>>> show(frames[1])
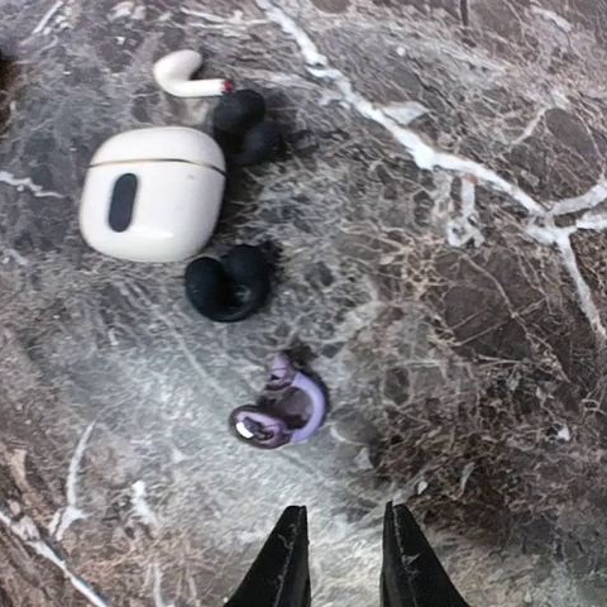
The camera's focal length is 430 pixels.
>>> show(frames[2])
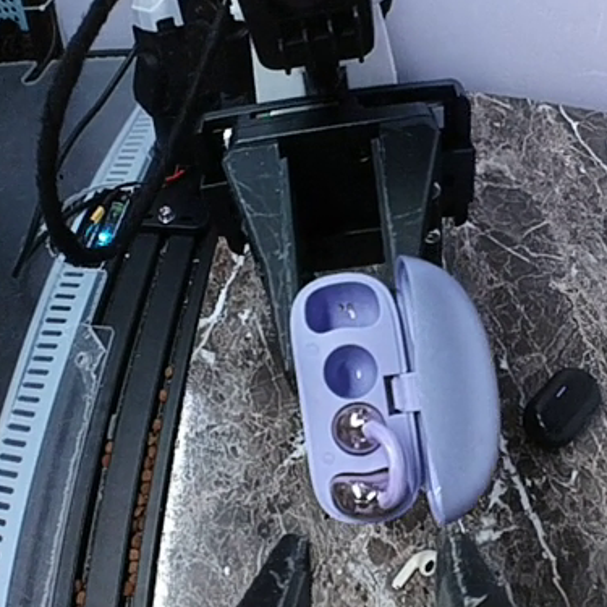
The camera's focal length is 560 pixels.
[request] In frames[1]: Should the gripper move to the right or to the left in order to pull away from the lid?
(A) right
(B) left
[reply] (A)
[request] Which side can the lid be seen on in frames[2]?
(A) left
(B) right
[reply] (B)
